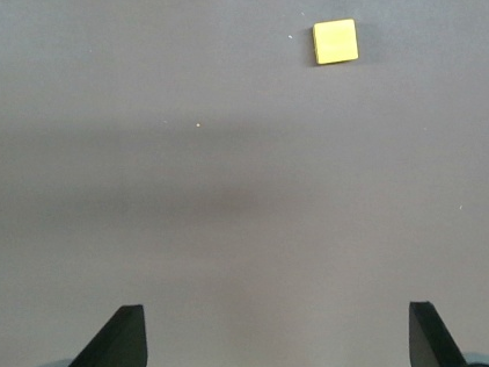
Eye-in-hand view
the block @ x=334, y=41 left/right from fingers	right 5 cm
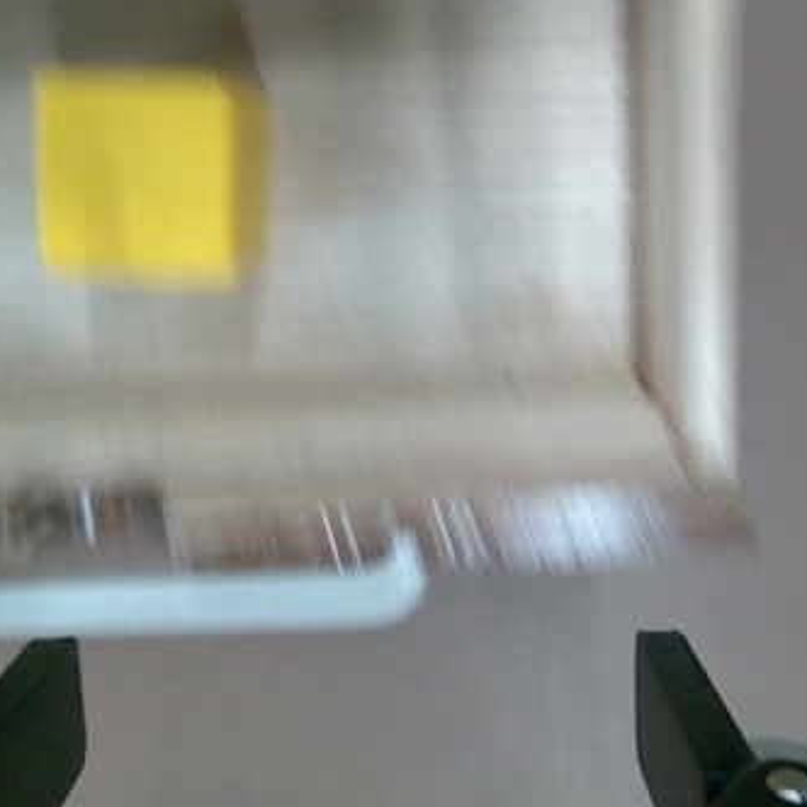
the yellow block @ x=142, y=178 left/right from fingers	left 6 cm
